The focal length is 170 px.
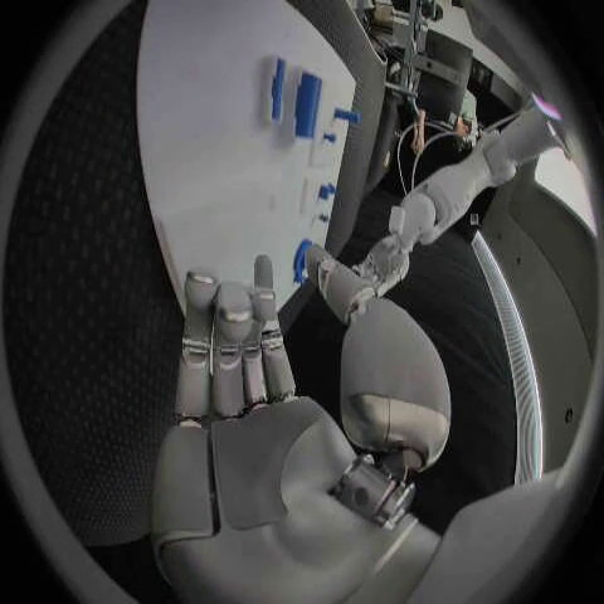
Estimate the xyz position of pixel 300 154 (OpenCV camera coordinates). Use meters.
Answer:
(0.004, -0.161, 0.201)

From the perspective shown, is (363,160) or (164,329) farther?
(363,160)

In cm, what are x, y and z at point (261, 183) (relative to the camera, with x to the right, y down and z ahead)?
(-3.9, -10.4, 16.8)

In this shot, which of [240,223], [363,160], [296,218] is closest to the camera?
[240,223]

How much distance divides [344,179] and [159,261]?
0.44 meters

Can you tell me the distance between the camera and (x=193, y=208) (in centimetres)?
11.3

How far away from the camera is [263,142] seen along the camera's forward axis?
14.5 centimetres

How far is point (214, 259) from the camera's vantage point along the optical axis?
0.15m

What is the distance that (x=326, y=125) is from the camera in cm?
21.7

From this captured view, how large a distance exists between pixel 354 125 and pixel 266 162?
31.9 centimetres

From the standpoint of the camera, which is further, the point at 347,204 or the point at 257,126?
the point at 347,204

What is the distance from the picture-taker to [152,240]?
97 mm

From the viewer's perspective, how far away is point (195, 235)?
0.408 ft

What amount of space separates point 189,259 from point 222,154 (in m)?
0.08

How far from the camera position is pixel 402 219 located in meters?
0.33

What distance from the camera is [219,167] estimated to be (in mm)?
118

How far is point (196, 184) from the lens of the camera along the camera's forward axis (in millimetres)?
107

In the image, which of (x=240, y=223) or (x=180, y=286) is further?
(x=240, y=223)

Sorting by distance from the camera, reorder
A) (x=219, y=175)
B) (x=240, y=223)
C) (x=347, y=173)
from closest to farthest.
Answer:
(x=219, y=175), (x=240, y=223), (x=347, y=173)

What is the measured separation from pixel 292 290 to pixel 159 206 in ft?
0.99

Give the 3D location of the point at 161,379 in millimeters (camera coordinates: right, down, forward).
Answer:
(-137, 63, 133)

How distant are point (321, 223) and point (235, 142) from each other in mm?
281
